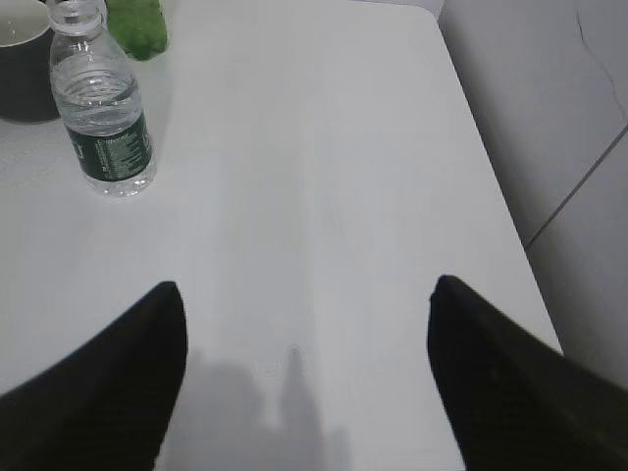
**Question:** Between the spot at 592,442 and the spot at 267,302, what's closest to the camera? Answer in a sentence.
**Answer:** Of the spot at 267,302 and the spot at 592,442, the one nearer the lens is the spot at 592,442.

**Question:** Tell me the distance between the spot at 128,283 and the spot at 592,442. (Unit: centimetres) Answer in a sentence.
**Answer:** As the crow flies, the spot at 128,283 to the spot at 592,442 is 34.3 centimetres.

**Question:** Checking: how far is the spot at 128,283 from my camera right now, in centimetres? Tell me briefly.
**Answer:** The depth of the spot at 128,283 is 35.6 centimetres.

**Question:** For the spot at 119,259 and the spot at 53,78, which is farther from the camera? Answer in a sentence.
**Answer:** Given the spot at 119,259 and the spot at 53,78, the farther one from the lens is the spot at 119,259.

